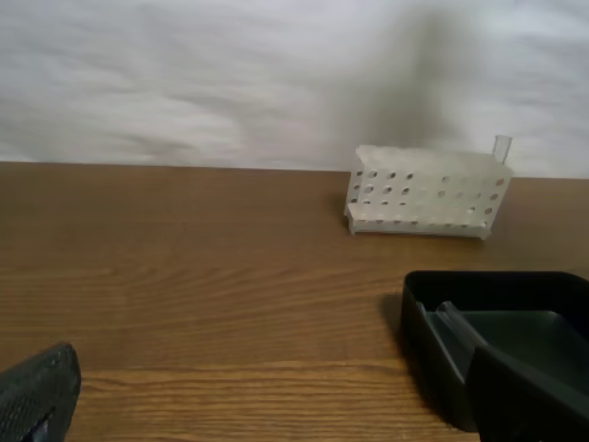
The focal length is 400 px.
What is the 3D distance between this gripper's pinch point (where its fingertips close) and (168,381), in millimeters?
221

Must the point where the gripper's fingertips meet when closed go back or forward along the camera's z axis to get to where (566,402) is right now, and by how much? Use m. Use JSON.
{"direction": "back", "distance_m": 0.025}

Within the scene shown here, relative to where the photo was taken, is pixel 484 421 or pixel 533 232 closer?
pixel 484 421

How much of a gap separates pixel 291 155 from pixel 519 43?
0.37 meters

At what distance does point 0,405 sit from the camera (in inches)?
2.66

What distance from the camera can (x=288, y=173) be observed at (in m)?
0.63

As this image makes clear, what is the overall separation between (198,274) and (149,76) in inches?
12.25

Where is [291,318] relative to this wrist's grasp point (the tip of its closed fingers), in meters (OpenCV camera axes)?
(0.002, 0.051, 0.258)

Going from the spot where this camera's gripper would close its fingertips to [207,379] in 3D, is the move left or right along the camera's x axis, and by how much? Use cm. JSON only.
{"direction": "left", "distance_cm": 5.8}

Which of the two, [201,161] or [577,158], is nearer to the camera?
[201,161]

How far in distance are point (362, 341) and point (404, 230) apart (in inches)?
8.06

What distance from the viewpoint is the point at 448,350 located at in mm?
342

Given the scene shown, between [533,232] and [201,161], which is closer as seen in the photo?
[533,232]

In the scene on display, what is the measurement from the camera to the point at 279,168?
644 millimetres

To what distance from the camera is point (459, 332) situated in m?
0.36

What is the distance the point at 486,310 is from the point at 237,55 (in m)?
0.44

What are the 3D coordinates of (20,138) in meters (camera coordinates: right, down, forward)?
(-0.400, -0.121, 0.552)

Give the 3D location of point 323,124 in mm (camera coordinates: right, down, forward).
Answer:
(44, -149, 616)

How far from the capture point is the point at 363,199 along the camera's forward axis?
0.48 m

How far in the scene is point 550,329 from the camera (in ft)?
1.25

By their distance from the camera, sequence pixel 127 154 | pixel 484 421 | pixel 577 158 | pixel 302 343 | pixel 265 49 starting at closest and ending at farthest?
pixel 484 421 → pixel 302 343 → pixel 265 49 → pixel 127 154 → pixel 577 158

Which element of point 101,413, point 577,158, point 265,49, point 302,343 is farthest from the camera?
point 577,158

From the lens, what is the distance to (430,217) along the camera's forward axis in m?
0.51

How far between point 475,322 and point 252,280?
21.3cm

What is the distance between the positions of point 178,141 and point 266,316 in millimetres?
351

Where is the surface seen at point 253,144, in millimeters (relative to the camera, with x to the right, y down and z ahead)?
(-64, -119, 614)

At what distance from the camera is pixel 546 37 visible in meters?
0.60
